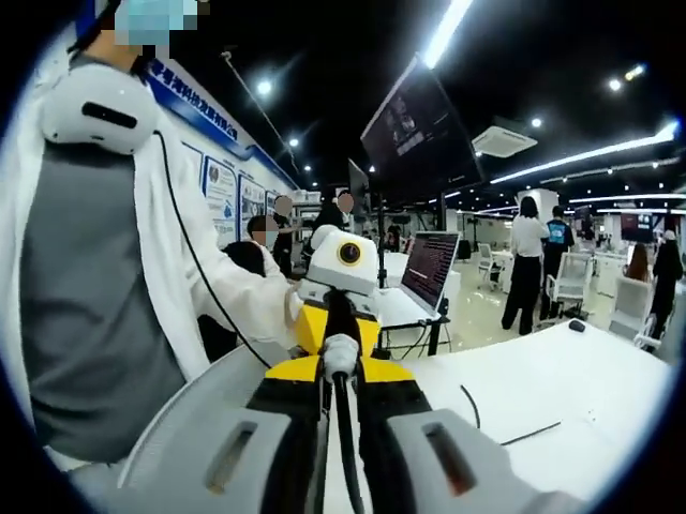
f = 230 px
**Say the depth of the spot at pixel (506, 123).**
79.7 inches.

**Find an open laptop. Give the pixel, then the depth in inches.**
(429, 269), 27.0 inches

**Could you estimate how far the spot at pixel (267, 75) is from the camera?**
71.7 inches.

